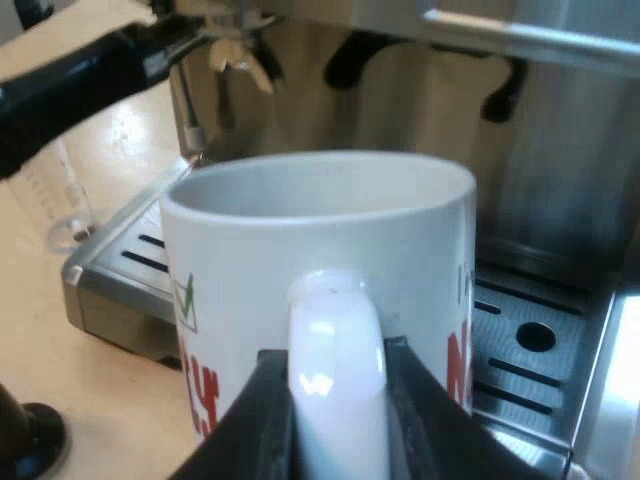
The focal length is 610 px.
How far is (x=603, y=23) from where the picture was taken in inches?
5.98

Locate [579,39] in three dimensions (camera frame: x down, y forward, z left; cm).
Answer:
(-5.4, 15.7, -6.4)

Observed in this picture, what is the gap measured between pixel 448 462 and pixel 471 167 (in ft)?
0.906

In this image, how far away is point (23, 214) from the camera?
1.609 feet

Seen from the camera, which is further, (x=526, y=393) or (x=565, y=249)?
(x=565, y=249)

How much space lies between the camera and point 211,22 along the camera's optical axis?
25.4 centimetres

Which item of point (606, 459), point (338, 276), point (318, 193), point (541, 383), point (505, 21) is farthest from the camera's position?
point (541, 383)

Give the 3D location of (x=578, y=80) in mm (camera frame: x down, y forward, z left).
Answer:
(-76, 273, -110)

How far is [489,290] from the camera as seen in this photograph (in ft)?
1.103

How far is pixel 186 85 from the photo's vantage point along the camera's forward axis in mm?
380

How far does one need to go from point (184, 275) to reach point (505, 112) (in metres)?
0.209

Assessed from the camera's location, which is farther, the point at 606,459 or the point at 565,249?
the point at 565,249

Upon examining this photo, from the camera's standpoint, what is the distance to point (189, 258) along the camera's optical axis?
0.139m

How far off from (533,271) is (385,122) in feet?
0.384

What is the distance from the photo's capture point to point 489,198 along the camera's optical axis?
33.8cm

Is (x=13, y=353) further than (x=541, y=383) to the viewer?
Yes

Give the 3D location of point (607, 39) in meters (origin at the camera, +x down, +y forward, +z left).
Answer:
(-0.053, 0.154, -0.069)

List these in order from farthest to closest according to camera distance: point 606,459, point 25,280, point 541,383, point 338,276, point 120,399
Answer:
point 25,280
point 120,399
point 541,383
point 606,459
point 338,276

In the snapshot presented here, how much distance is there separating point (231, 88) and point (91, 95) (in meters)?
0.141

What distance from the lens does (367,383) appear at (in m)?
0.095

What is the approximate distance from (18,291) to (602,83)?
0.387 m

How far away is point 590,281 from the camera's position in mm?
335

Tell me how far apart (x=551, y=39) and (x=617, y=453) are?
196mm
